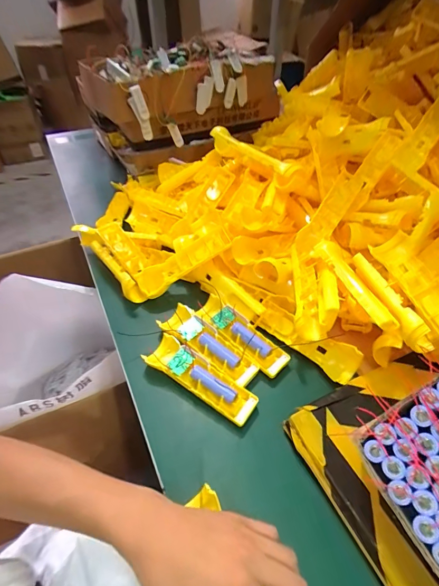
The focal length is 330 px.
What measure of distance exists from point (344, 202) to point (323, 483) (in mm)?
417

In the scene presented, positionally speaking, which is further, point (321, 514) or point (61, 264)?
point (61, 264)

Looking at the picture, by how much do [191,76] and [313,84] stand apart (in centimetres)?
30.2

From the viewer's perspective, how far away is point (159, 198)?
66.6cm

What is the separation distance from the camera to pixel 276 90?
86.3 centimetres

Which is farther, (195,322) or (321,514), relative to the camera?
(195,322)

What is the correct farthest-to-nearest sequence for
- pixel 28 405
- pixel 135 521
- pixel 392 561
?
pixel 28 405 > pixel 392 561 > pixel 135 521

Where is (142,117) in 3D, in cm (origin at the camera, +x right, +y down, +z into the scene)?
(-15.8, -35.9, 66.5)

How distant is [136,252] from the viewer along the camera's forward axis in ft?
1.859

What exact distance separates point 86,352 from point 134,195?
23.86 inches

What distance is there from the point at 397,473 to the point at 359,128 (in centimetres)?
58.3

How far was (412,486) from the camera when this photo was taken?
27.5cm

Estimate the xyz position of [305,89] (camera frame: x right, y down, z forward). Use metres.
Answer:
(0.211, -0.500, 0.799)

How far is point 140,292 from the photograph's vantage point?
1.742 feet

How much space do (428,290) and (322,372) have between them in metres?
0.177

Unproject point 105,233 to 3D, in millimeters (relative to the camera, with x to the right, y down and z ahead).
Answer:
(-206, -108, 586)

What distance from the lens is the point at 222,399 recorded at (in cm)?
40.2

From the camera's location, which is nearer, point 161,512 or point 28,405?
point 161,512

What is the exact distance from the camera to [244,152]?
0.626 m

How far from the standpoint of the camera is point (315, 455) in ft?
1.192

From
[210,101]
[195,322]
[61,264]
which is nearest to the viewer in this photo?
[195,322]

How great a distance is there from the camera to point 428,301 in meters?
0.423

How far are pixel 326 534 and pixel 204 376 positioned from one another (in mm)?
208
